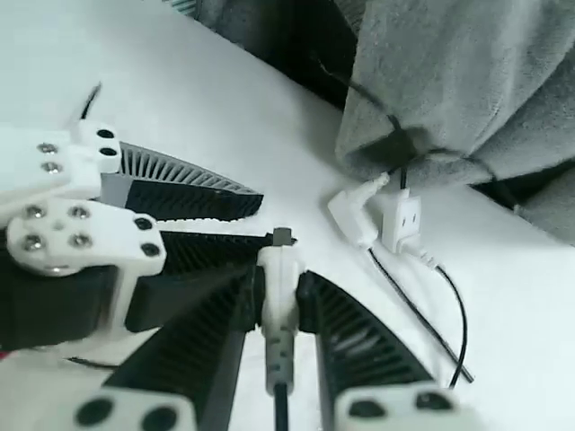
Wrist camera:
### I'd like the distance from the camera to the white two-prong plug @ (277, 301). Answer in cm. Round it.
13

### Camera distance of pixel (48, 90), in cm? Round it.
41

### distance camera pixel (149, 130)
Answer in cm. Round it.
41

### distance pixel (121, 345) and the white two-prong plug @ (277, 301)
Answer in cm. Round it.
19

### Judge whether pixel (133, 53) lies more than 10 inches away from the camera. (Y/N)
Y

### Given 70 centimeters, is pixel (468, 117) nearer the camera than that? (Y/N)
Y

